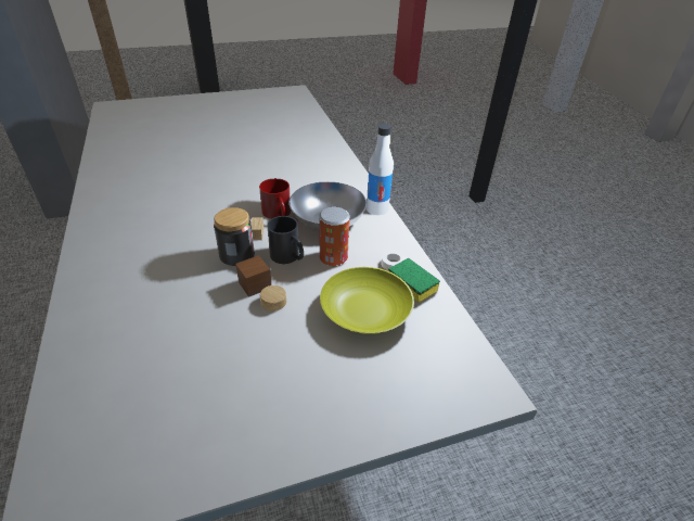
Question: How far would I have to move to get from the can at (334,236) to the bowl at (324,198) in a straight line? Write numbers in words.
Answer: Two hundred sixty-five millimetres

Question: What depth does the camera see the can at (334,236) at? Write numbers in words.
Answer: Nine hundred ninety-three millimetres

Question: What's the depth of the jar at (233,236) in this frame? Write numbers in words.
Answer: Nine hundred eighty-two millimetres

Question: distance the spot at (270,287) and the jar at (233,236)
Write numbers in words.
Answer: One hundred thirty-seven millimetres

